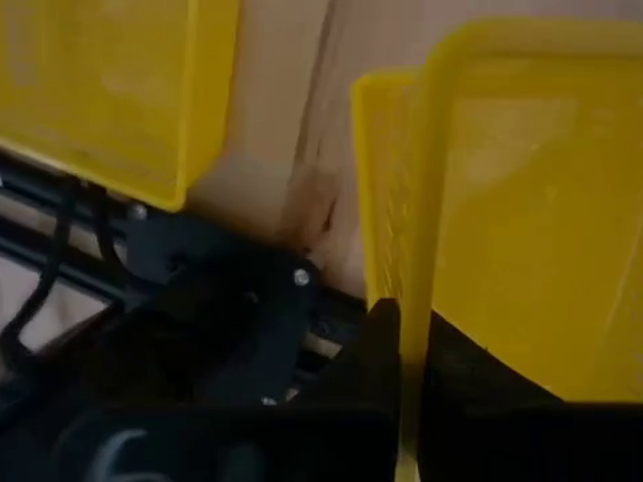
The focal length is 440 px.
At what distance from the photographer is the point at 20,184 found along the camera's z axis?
1.007ft

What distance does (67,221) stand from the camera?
0.306 m

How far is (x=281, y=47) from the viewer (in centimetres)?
23.0

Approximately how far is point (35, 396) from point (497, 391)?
0.547 feet

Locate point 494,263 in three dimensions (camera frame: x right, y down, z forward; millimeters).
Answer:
(88, 11, 213)

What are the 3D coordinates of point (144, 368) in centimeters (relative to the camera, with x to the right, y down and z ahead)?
(-7.5, 5.5, 19.2)

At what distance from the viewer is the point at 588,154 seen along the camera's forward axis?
0.631 feet

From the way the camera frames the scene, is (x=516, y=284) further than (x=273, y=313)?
No

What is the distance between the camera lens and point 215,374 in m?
0.236

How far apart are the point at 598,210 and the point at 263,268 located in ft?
0.592

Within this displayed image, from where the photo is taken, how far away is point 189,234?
0.268 meters

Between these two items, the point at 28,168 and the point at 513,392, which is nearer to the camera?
the point at 513,392

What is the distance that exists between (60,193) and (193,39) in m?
0.164

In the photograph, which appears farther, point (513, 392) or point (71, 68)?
point (71, 68)

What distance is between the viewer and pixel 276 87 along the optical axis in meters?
0.239

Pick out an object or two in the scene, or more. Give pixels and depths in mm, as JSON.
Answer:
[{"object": "yellow basket", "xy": [574, 213], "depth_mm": 201}]

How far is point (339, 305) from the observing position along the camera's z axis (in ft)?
0.865

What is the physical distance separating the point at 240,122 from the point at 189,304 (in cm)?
10.6
